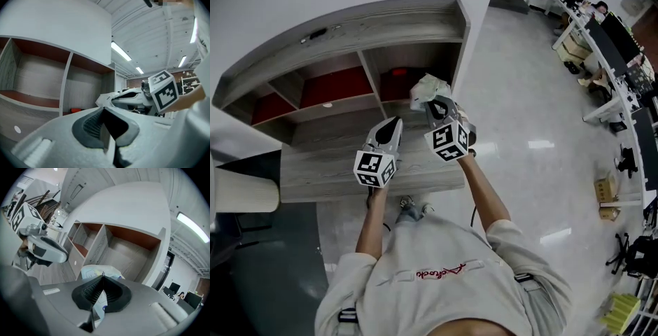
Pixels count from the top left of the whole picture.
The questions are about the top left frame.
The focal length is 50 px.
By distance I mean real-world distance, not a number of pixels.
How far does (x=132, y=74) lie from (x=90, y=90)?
494.7cm

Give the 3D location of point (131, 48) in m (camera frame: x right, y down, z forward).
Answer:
(1.091, -1.455, 1.877)

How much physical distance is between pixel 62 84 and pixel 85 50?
313 millimetres

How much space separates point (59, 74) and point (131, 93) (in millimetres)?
351

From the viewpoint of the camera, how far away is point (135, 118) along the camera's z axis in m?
0.066

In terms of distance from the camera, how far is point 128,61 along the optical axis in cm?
271.9

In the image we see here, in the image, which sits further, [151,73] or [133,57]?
[151,73]

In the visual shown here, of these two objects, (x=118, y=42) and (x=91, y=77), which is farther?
(x=118, y=42)

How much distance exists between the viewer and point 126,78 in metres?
5.218

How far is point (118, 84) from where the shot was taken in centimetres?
467.7

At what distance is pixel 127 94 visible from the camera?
0.630 ft

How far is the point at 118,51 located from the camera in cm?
159.9

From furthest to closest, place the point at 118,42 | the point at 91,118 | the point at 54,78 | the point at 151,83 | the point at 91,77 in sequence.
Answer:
the point at 118,42
the point at 91,77
the point at 54,78
the point at 151,83
the point at 91,118

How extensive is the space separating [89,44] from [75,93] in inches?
14.80

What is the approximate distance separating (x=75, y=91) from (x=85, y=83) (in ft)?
0.251

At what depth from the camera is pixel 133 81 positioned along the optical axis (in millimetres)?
4808

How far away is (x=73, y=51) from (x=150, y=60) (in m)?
3.622

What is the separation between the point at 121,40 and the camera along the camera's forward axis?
5.099 ft

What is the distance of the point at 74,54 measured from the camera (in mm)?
184

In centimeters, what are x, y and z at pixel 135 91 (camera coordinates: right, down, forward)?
(10.4, 2.7, 17.5)

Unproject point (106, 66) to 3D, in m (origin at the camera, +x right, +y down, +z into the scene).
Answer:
(0.007, -0.095, 0.283)

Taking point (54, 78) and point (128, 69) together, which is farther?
point (128, 69)

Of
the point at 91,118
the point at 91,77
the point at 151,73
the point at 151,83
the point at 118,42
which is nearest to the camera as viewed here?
the point at 91,118
